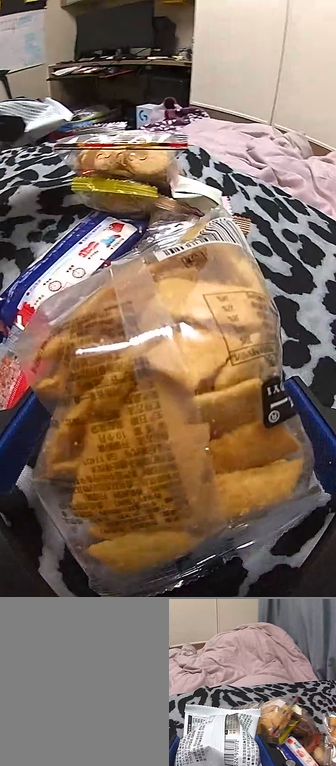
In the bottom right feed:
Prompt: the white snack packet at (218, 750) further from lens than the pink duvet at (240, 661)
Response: no

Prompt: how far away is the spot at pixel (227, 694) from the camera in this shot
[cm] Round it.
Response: Roughly 28 centimeters.

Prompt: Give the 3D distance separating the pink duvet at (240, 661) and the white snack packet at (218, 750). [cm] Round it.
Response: I get 72 centimeters.

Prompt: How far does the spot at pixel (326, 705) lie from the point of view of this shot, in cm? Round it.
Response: Approximately 33 centimeters.

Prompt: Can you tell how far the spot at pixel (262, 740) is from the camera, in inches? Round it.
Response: Its depth is about 4 inches.

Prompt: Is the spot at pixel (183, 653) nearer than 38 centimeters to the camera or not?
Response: no

